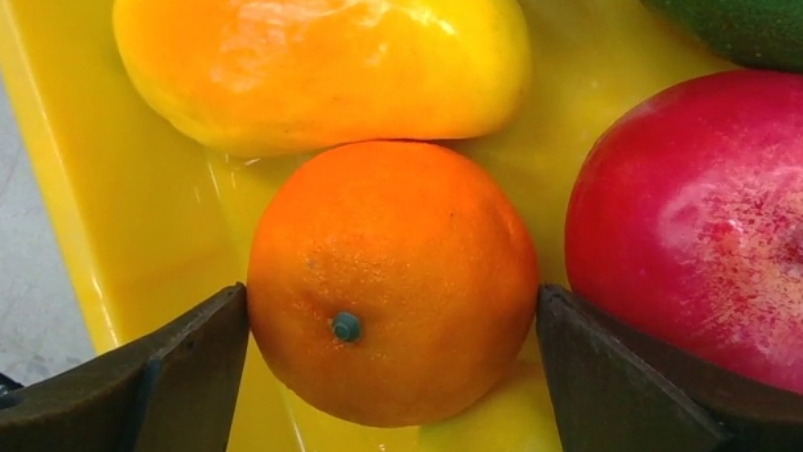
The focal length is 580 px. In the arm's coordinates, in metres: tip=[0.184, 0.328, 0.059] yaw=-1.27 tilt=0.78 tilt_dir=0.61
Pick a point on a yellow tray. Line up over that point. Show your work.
Yellow tray: pixel (153, 201)
Going straight down, the gripper lands at: (393, 311)
Error right in the picture ~ -0.076 m
Error up in the picture ~ 0.027 m
Picture right, in the arm's axes = (cos(yaw), sin(yaw)) = (cos(-1.27), sin(-1.27)) = (0.296, -0.955)
Picture up, in the arm's axes = (-sin(yaw), cos(yaw)) = (0.955, 0.296)
Move = error right * picture right + error up * picture up = -0.076 * (0.296, -0.955) + 0.027 * (0.955, 0.296) = (0.003, 0.081) m
Target = tip + move = (0.184, 0.328) + (0.003, 0.081) = (0.187, 0.409) m
Distance to move = sqrt(0.003**2 + 0.081**2) = 0.081 m
Already lined up (within 0.02 m)? 0.081 >= 0.02, so no
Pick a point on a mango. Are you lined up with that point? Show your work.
Mango: pixel (317, 37)
Going straight down, the gripper lands at: (393, 311)
Error right in the picture ~ -0.017 m
Error up in the picture ~ 0.068 m
Picture right, in the arm's axes = (cos(yaw), sin(yaw)) = (cos(-1.27), sin(-1.27)) = (0.296, -0.955)
Picture up, in the arm's axes = (-sin(yaw), cos(yaw)) = (0.955, 0.296)
Move = error right * picture right + error up * picture up = -0.017 * (0.296, -0.955) + 0.068 * (0.955, 0.296) = (0.060, 0.036) m
Target = tip + move = (0.184, 0.328) + (0.060, 0.036) = (0.244, 0.364) m
Distance to move = sqrt(0.060**2 + 0.036**2) = 0.070 m
Lined up (within 0.02 m)? 0.070 >= 0.02, so no
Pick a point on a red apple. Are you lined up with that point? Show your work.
Red apple: pixel (757, 222)
Going straight down, the gripper lands at: (393, 311)
Error right in the picture ~ 0.076 m
Error up in the picture ~ 0.028 m
Picture right, in the arm's axes = (cos(yaw), sin(yaw)) = (cos(-1.27), sin(-1.27)) = (0.296, -0.955)
Picture up, in the arm's axes = (-sin(yaw), cos(yaw)) = (0.955, 0.296)
Move = error right * picture right + error up * picture up = 0.076 * (0.296, -0.955) + 0.028 * (0.955, 0.296) = (0.049, -0.064) m
Target = tip + move = (0.184, 0.328) + (0.049, -0.064) = (0.233, 0.264) m
Distance to move = sqrt(0.049**2 + (-0.064)**2) = 0.081 m
Lined up (within 0.02 m)? 0.081 >= 0.02, so no
